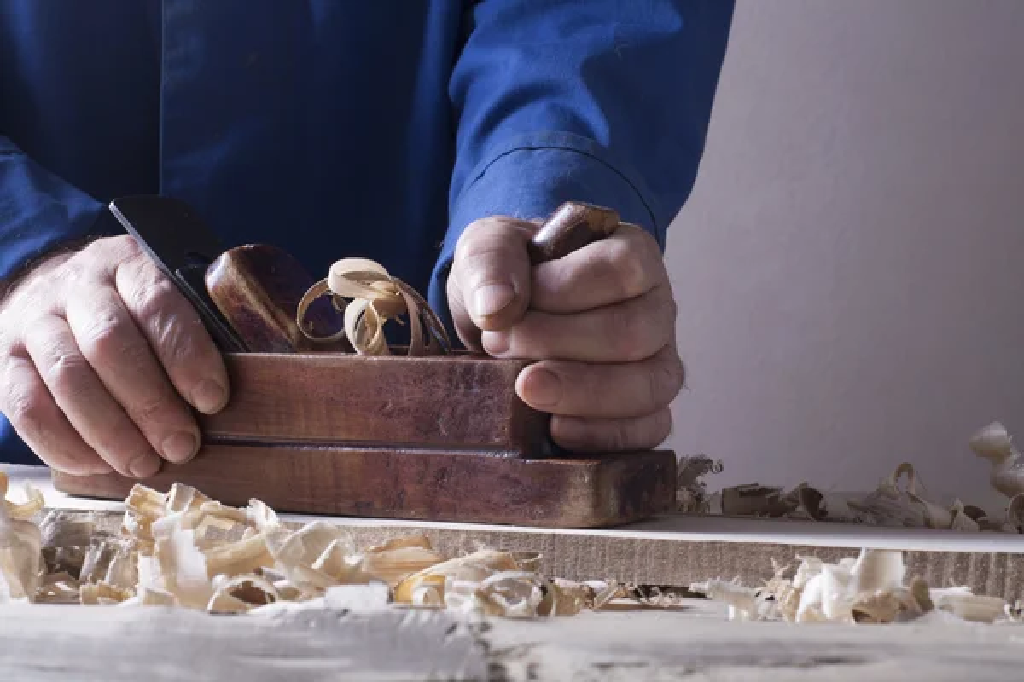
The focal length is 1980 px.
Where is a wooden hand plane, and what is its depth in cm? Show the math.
Position in the image: (371, 406)
Opposite edges: (115, 217), (673, 503)
Size in pixels = sqrt((673 - 115)**2 + (503 - 217)**2) = 627 px
True size ~ 23.1 cm
Distance from the camera = focal length * true size / size in pixels = 1980 * 23.1 / 627 = 72.9 cm
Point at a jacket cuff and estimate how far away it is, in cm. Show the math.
Position in the image: (543, 191)
Opposite edges: (449, 220), (628, 167)
Size in pixels = sqrt((628 - 449)**2 + (220 - 167)**2) = 187 px
True size ~ 8.0 cm
Distance from the camera = focal length * true size / size in pixels = 1980 * 8.0 / 187 = 84.7 cm
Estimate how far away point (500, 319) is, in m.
0.709
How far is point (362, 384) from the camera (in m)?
0.721
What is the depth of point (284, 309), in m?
0.759
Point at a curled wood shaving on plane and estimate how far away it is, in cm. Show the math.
Position in the image: (374, 309)
Opposite edges: (309, 288), (449, 340)
Size in pixels = sqrt((449 - 309)**2 + (340 - 288)**2) = 149 px
True size ~ 5.7 cm
Distance from the camera = focal length * true size / size in pixels = 1980 * 5.7 / 149 = 75.7 cm
